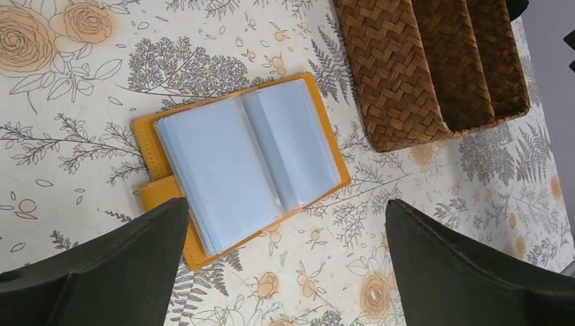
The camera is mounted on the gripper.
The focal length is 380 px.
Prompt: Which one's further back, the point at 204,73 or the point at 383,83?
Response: Comparing the point at 204,73 with the point at 383,83, the object at greater depth is the point at 383,83.

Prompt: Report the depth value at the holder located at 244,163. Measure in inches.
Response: Seen from the camera, the holder located at 244,163 lies at a depth of 10.6 in.

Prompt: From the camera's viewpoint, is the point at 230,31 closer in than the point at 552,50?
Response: yes

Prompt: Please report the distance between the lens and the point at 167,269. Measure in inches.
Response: The point at 167,269 sits 4.9 in from the camera.

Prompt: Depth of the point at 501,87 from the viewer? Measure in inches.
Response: From where the picture was taken, the point at 501,87 is about 17.0 in away.

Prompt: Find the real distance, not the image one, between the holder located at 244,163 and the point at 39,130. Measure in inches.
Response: The distance separating the holder located at 244,163 and the point at 39,130 is roughly 4.9 in.

